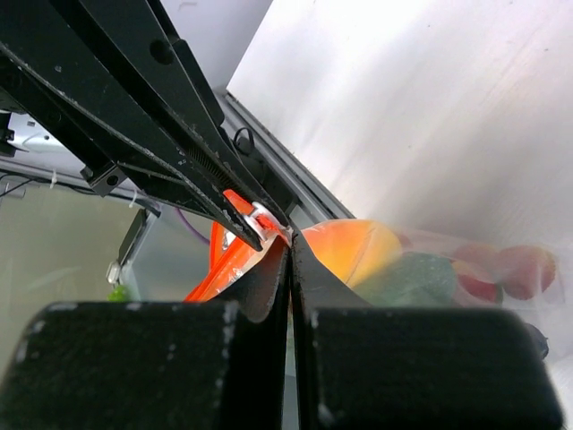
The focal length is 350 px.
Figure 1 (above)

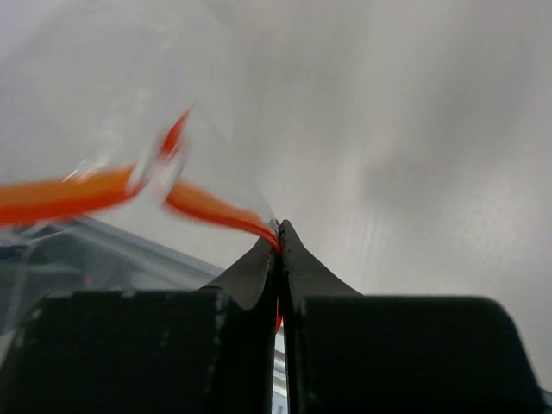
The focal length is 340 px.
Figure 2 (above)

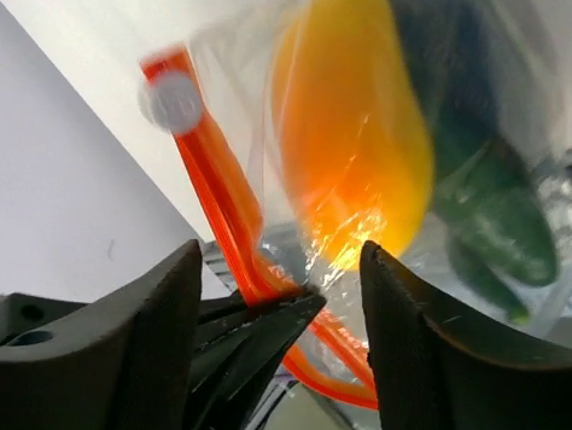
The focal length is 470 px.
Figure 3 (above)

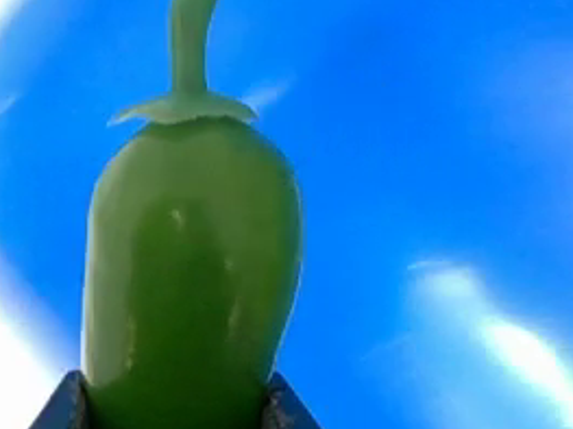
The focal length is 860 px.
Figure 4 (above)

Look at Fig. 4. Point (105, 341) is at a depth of 5.2 in.
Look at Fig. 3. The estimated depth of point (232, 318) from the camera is 7.3 in.
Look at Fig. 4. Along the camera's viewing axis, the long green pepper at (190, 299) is 5.1 in out.
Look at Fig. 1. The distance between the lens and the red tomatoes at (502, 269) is 11.7 in.
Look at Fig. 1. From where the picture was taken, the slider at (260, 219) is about 5.8 in away.
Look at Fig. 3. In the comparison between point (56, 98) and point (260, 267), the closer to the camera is point (260, 267).
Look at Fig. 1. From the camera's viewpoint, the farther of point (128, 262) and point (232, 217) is point (128, 262).
